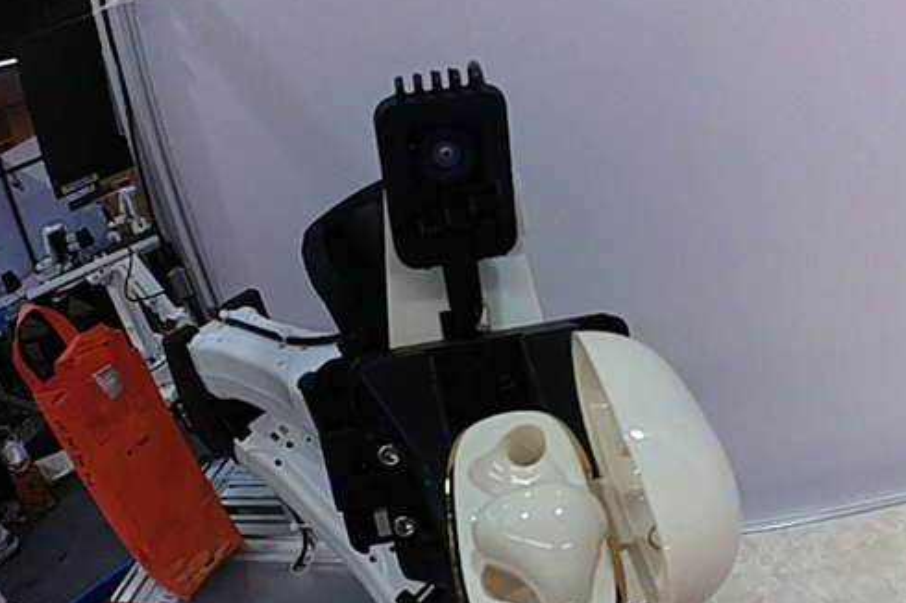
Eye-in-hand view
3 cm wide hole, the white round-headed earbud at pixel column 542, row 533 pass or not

yes

